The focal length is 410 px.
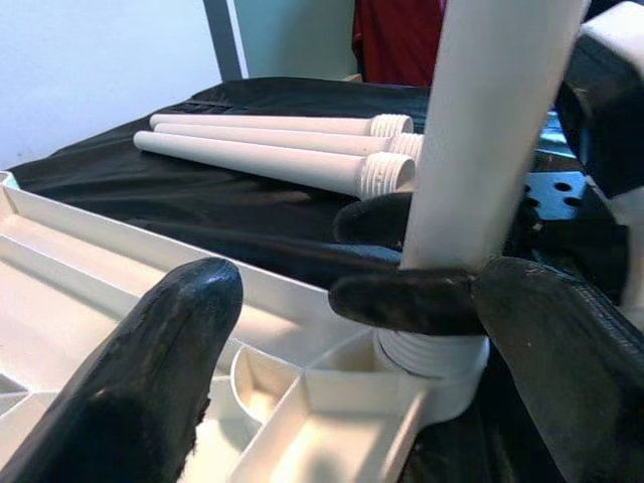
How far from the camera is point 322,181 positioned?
339mm

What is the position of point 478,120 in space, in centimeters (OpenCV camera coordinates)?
(4.2, -3.3, 11.3)

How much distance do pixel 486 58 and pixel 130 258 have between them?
0.857 feet

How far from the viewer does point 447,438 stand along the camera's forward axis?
16.4cm

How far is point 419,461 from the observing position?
0.159 meters

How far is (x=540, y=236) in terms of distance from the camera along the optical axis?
0.141m

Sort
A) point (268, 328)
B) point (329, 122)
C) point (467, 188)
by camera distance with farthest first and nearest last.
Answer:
point (329, 122), point (268, 328), point (467, 188)

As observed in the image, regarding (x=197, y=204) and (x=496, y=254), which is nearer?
(x=496, y=254)

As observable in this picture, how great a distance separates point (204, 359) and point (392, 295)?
0.267ft

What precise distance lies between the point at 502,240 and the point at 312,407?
102 mm

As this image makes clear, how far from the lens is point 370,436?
0.161m

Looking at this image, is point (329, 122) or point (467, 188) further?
point (329, 122)

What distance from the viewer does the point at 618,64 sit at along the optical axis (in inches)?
3.96

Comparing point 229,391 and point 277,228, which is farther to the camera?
point 277,228

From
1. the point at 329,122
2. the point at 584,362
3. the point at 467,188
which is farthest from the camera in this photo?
the point at 329,122

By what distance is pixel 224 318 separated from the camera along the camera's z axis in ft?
0.294

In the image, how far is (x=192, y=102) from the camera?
61.9cm

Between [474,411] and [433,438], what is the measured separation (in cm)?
2.2

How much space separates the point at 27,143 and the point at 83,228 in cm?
43.8

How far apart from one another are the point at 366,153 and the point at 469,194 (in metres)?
0.225

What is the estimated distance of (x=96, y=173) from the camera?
43.5cm

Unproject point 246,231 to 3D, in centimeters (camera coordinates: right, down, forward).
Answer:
(-6.1, -0.5, 30.7)

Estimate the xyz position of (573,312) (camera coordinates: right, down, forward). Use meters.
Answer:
(0.042, 0.012, 0.068)
